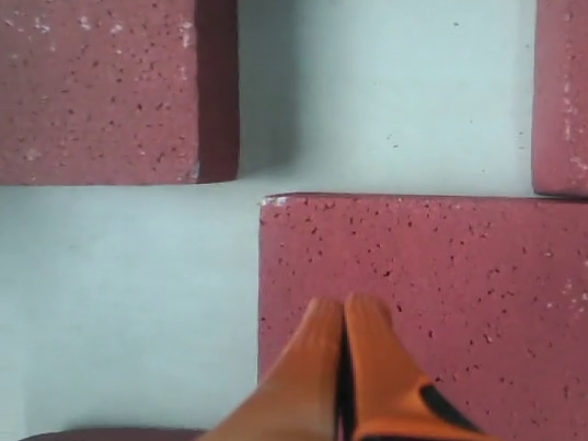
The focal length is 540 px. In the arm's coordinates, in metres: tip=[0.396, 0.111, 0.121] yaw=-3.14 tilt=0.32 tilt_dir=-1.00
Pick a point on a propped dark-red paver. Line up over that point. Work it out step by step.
Propped dark-red paver: pixel (551, 313)
Spot straight below the gripper: (383, 256)
Error right in the picture ≈ 0.062 m
Error up in the picture ≈ -0.018 m
Picture right, in the arm's axes = (cos(yaw), sin(yaw)) = (cos(-3.14), sin(-3.14)) = (-1.000, -0.002)
Picture up, in the arm's axes = (-sin(yaw), cos(yaw)) = (0.002, -1.000)
Move = error right * picture right + error up * picture up = 0.062 * (-1.000, -0.002) + (-0.018) * (0.002, -1.000) = (-0.062, 0.018) m
New position = tip + move = (0.396, 0.111) + (-0.062, 0.018) = (0.334, 0.129) m
Distance to move = sqrt((-0.062)^2 + 0.018^2) = 0.065 m
Lined up to begin with (within 0.02 m)? 0.065 >= 0.02, so no
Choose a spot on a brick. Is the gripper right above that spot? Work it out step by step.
Brick: pixel (117, 48)
Spot straight below the gripper: (383, 256)
Error right in the picture ≈ -0.110 m
Error up in the picture ≈ 0.079 m
Picture right, in the arm's axes = (cos(yaw), sin(yaw)) = (cos(-3.14), sin(-3.14)) = (-1.000, -0.002)
Picture up, in the arm's axes = (-sin(yaw), cos(yaw)) = (0.002, -1.000)
Move = error right * picture right + error up * picture up = -0.110 * (-1.000, -0.002) + 0.079 * (0.002, -1.000) = (0.110, -0.079) m
New position = tip + move = (0.396, 0.111) + (0.110, -0.079) = (0.506, 0.032) m
Distance to move = sqrt(0.110^2 + (-0.079)^2) = 0.135 m
Lined up (within 0.02 m)? 0.135 >= 0.02, so no
